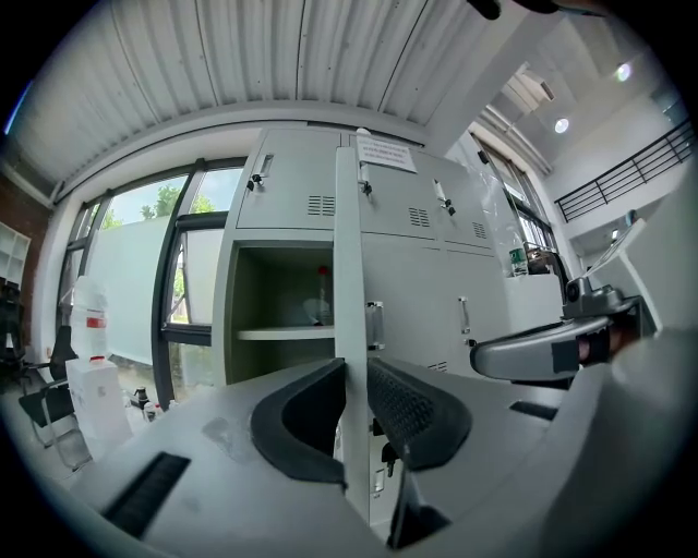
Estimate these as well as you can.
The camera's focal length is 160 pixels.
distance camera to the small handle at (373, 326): 14.0 inches.
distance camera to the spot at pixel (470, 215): 21.2 inches.
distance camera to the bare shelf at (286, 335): 12.7 inches.
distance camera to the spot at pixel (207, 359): 35.3 inches.
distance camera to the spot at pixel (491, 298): 18.5 inches.
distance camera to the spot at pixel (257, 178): 13.7 inches.
